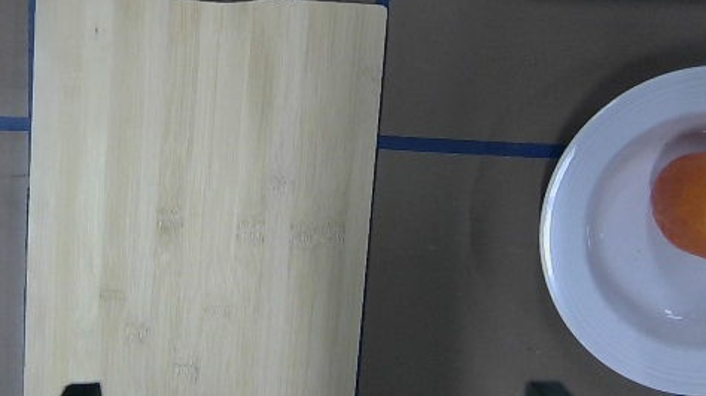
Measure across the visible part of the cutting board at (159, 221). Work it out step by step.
Actual size ≈ 24.3 cm
Edge pixels: (29, 213), (366, 235)
Apparent size = √((366 - 29)² + (235 - 213)²) = 338 px
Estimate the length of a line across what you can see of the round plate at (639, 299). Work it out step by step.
Actual size ≈ 20.0 cm
Edge pixels: (633, 88), (633, 380)
Apparent size = 380 - 88 = 292 px
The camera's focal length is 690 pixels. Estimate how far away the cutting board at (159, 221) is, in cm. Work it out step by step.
Depth = focal length × actual size / apparent size = 690 × 24.3 / 338 = 49.6 cm
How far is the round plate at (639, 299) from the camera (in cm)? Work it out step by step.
Depth = focal length × actual size / apparent size = 690 × 20.0 / 292 = 47.3 cm
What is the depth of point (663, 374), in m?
0.476
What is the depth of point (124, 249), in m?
0.498
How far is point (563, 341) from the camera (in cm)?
50.5
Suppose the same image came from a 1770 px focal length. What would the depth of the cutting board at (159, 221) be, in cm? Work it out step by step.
Depth = focal length × actual size / apparent size = 1770 × 24.3 / 338 = 127.3 cm
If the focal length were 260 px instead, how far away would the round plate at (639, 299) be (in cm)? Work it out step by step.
Depth = focal length × actual size / apparent size = 260 × 20.0 / 292 = 17.8 cm
